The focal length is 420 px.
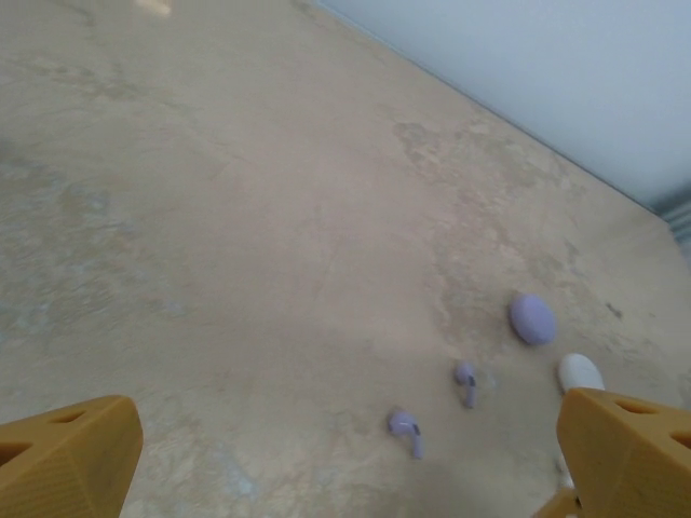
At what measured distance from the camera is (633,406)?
0.077 metres

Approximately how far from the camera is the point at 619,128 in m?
0.741

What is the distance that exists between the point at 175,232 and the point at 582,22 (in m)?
0.634

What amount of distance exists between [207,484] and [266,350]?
7.9cm

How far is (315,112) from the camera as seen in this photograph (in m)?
0.395

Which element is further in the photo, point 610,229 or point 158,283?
point 610,229

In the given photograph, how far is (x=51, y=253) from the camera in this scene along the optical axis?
0.734 feet

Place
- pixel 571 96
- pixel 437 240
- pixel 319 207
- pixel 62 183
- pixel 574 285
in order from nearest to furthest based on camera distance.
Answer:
pixel 62 183, pixel 319 207, pixel 437 240, pixel 574 285, pixel 571 96

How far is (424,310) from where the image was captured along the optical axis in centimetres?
35.1

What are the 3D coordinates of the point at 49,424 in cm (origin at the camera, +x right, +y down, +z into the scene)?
(-5.2, 3.0, 7.4)

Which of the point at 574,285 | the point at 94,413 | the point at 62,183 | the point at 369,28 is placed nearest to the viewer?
the point at 94,413

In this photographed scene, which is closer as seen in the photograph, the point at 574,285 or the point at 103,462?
the point at 103,462

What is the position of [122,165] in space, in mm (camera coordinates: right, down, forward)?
(-140, -58, 268)

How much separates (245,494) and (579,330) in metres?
0.400

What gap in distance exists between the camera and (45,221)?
22.9 centimetres

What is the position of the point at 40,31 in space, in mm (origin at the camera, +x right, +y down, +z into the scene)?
(-203, -152, 281)

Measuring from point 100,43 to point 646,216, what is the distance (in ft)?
2.832

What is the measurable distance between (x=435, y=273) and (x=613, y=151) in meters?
0.627

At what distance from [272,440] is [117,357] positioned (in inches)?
3.79

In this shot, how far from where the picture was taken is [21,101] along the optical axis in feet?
0.828

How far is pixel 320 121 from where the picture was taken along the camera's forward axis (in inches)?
15.46

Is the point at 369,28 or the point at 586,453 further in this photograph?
the point at 369,28

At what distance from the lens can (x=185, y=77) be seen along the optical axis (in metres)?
0.330
